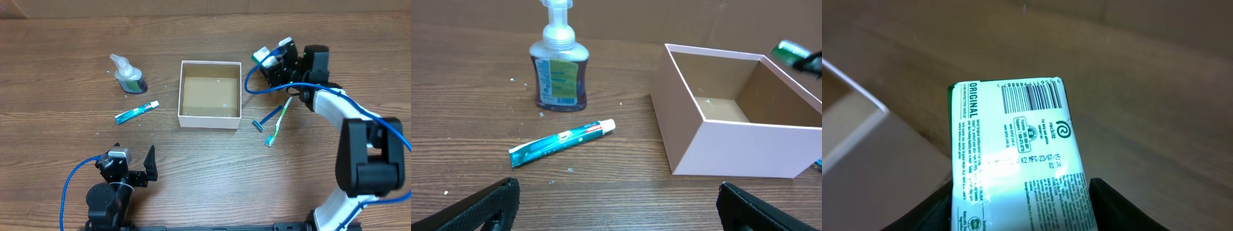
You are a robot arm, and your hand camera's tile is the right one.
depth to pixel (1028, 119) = 3.3 in
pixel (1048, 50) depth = 11.0 in
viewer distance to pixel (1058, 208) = 2.8 in
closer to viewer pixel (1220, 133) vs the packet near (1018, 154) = The packet near (1018, 154)
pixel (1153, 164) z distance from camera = 7.6 in
